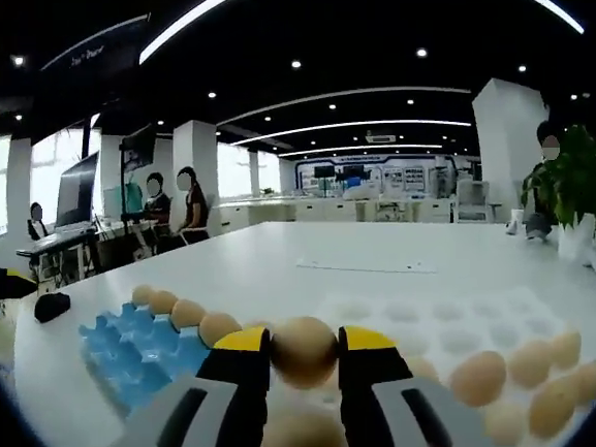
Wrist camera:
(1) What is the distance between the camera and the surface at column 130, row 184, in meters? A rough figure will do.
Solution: 1.35
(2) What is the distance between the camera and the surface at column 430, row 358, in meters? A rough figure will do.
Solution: 0.12
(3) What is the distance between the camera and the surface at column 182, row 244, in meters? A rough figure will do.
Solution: 1.91
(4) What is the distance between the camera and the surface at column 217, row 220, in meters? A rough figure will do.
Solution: 3.62
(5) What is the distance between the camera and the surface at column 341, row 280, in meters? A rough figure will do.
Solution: 0.37
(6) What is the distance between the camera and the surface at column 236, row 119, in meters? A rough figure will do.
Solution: 4.20
